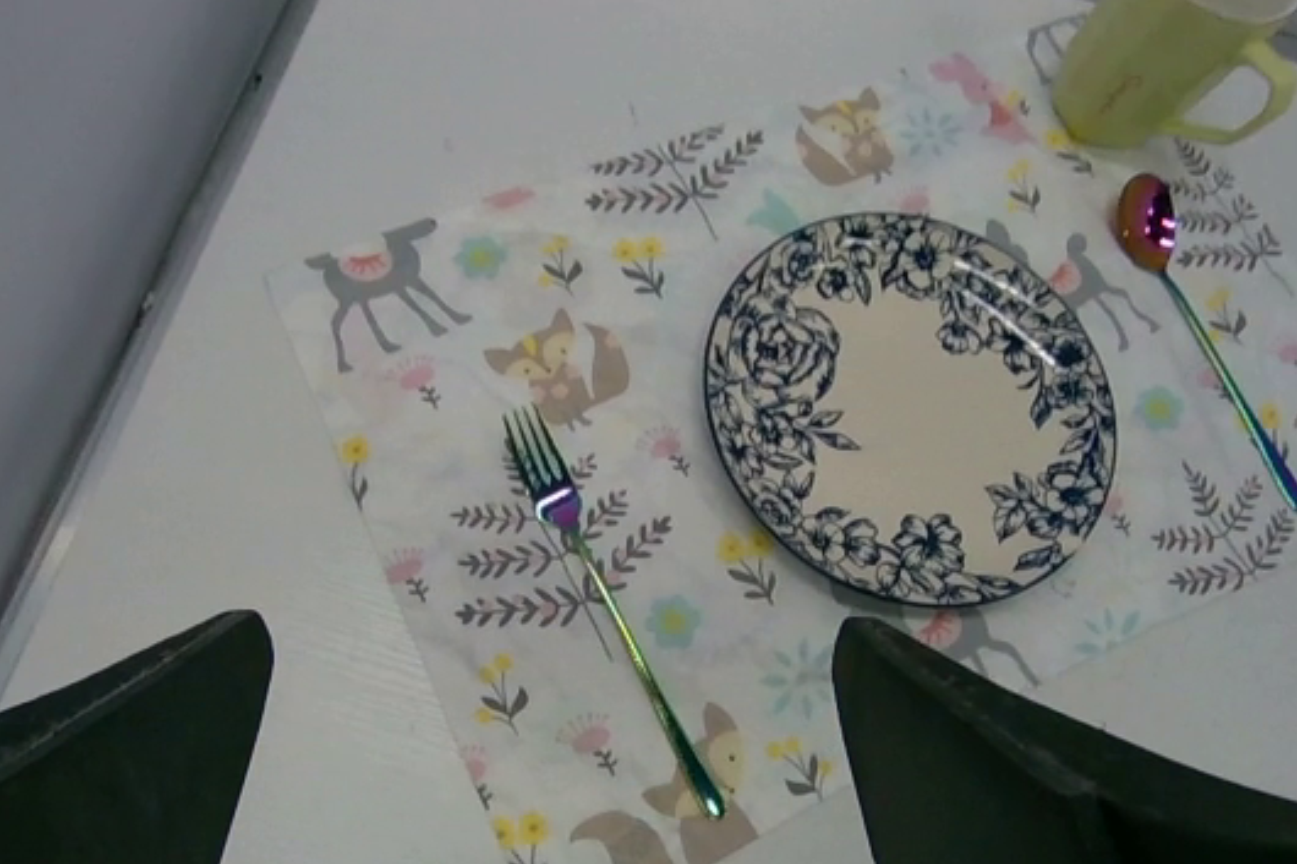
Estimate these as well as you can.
**To group a napkin with the yellow-green mug, which side of the photo, left or right, should it be placed on? Return JSON.**
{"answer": "right"}

**Should someone behind the camera, looking the same way, grab the yellow-green mug with their right or left hand to avoid reaching across their body? Return JSON.**
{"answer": "right"}

**Would the blue-patterned plate located at [909, 402] have to move leftward in the picture to reach its centre? Return JSON.**
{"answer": "yes"}

